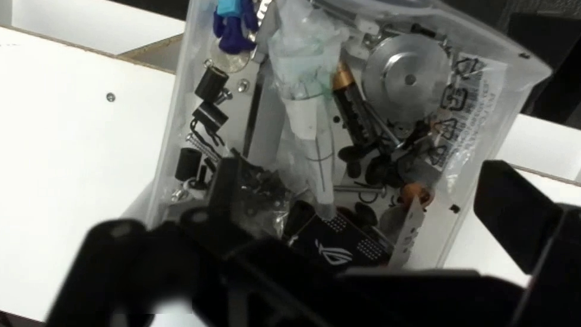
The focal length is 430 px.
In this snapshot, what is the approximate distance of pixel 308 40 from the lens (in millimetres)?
207

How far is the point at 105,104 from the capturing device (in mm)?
361

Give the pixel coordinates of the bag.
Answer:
[309,52]

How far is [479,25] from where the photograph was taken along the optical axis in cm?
18.4

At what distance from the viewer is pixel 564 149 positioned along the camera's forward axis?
2.181 ft

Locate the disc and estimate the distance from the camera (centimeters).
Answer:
[401,62], 21.7 centimeters

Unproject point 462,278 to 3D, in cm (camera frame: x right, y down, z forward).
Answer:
(3.7, 2.5, 9.7)

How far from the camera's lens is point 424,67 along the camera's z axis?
0.217m

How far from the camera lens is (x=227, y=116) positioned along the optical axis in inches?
9.24

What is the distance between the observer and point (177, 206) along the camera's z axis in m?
0.233

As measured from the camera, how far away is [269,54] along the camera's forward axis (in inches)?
8.39

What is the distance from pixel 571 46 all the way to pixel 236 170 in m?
0.888

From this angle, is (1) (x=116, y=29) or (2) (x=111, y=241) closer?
(2) (x=111, y=241)

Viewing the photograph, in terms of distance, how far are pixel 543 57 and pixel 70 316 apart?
3.381 feet

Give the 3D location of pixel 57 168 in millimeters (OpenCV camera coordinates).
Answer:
(-210, 5, 387)

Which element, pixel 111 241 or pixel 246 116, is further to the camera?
pixel 246 116

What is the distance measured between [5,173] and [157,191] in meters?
0.253

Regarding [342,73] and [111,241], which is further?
[342,73]

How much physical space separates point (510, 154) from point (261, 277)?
0.680m
